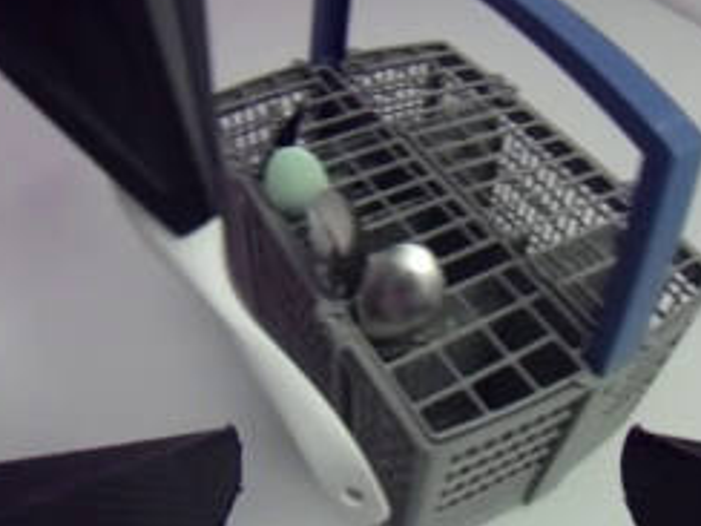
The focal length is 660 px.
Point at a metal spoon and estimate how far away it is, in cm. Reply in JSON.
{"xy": [403, 280], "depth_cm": 20.7}
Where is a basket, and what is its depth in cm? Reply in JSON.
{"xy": [481, 400], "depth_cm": 21.8}
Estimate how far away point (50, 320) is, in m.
0.347
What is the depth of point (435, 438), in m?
0.194
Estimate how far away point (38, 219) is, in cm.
40.0
